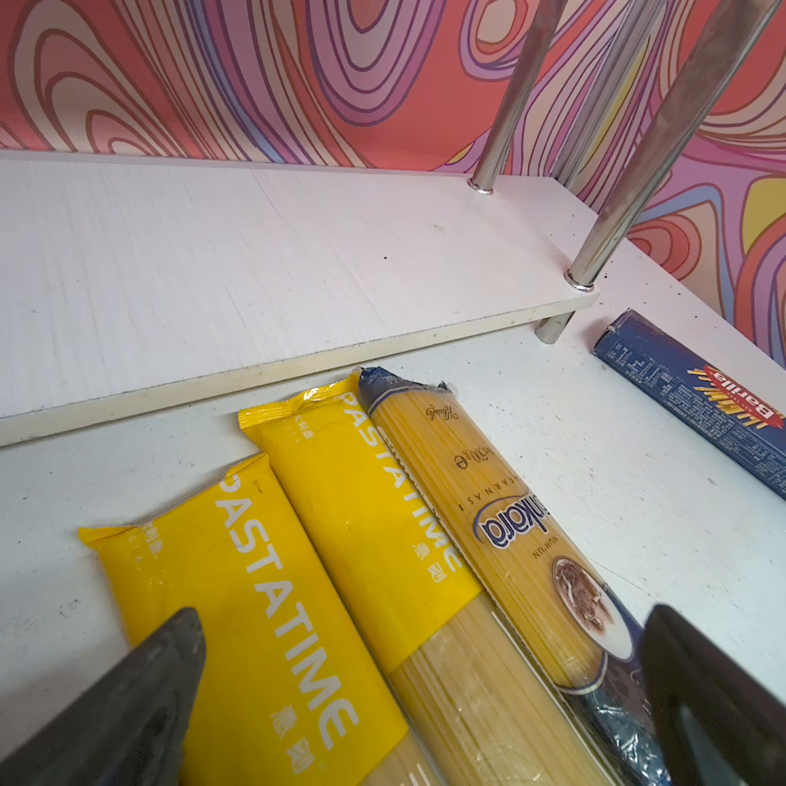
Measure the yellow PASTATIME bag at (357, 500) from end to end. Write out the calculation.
Actual size ~ 15.8 cm
Endpoints: (297, 396), (434, 632)
Apparent size = sqrt((434 - 297)**2 + (632 - 396)**2) = 273 px
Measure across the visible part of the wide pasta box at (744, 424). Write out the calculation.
Actual size ~ 6.1 cm
Endpoints: (723, 452), (763, 401)
Apparent size = sqrt((763 - 723)**2 + (452 - 401)**2) = 65 px
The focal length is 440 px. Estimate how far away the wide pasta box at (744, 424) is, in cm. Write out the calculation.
Distance = focal length * actual size / apparent size = 440 * 6.1 / 65 = 41.3 cm
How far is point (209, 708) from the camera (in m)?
0.172
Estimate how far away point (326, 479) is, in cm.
25.0
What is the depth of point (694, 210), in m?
0.698
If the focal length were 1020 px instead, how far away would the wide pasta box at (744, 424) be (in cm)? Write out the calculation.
Distance = focal length * actual size / apparent size = 1020 * 6.1 / 65 = 95.7 cm
